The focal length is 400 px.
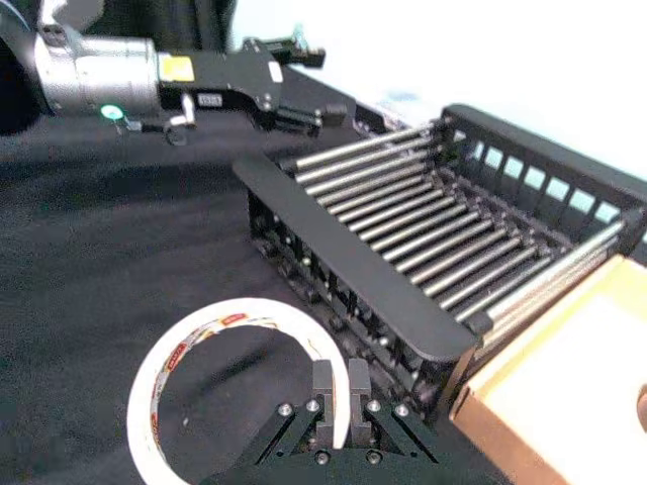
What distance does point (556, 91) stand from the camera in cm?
42.3

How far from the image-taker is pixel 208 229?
1.249 feet

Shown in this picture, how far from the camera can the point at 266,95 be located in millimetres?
322

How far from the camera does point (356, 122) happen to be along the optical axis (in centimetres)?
56.3

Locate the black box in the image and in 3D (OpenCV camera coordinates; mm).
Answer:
(344, 263), at (10, 8, 224)

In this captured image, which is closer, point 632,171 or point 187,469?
point 187,469

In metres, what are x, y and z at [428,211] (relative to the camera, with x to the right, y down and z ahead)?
(0.103, -0.037, 0.401)

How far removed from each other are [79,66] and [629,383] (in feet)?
1.462

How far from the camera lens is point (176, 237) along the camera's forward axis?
370 mm

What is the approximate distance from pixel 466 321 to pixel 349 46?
583 millimetres

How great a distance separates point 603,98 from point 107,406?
19.68 inches

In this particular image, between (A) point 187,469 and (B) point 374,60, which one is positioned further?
(B) point 374,60

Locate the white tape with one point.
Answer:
[162,369]

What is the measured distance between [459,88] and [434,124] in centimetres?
14.9

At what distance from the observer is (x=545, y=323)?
0.257m

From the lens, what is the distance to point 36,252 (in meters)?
0.342

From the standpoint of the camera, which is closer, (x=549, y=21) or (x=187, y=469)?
(x=187, y=469)

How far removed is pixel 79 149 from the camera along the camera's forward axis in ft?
1.601

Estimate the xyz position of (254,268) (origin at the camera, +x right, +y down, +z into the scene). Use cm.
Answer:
(-6.2, 1.7, 34.4)
